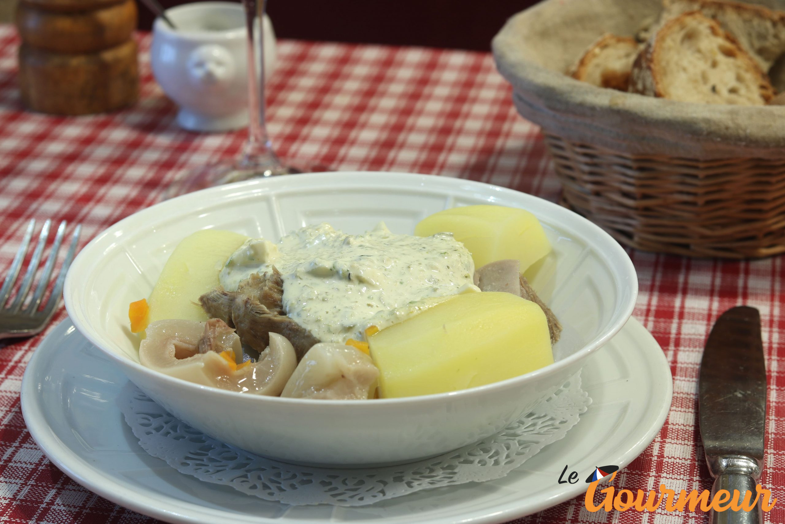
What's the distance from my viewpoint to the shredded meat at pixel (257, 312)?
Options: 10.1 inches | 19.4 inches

19.4 inches

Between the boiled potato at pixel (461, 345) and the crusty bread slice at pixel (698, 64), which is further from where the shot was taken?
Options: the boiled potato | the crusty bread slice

the crusty bread slice

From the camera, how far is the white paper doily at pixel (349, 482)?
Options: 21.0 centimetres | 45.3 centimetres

45.3 centimetres

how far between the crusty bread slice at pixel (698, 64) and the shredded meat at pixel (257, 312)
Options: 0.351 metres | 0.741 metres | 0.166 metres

0.351 metres

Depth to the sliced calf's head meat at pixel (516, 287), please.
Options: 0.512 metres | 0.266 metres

0.512 metres

